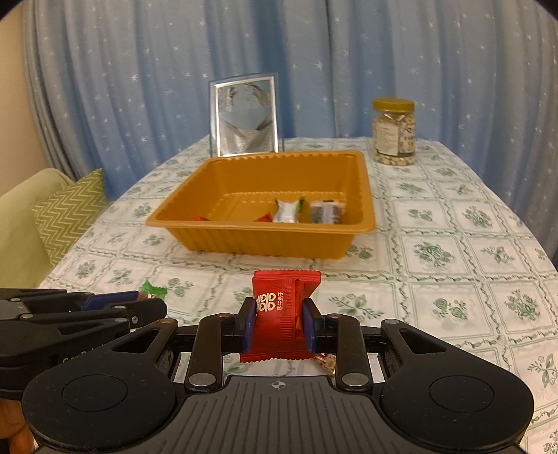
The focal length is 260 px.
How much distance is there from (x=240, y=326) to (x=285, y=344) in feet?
0.13

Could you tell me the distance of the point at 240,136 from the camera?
1.826ft

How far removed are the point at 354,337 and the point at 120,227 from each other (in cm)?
49.2

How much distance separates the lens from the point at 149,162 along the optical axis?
97.1 centimetres

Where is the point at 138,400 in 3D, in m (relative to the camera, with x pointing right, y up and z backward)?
(-0.031, -0.036, -0.044)

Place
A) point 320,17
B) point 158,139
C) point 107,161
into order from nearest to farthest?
point 320,17 < point 158,139 < point 107,161

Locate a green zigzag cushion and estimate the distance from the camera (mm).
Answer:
[70, 212], 784 mm

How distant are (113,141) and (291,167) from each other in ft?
3.32

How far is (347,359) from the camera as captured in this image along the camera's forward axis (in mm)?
66

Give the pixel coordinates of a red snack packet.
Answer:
[283,310]

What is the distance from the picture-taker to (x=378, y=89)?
26.80 inches

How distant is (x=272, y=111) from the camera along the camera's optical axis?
531 millimetres

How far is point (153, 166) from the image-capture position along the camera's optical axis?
38.13 inches

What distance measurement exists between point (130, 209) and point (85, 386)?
53.2cm

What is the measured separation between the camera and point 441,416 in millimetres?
38

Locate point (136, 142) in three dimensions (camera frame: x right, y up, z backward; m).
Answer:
(-0.585, 0.409, -0.913)

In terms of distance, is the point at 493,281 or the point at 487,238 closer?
the point at 493,281

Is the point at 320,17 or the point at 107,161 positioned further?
the point at 107,161

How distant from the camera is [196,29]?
0.61 metres
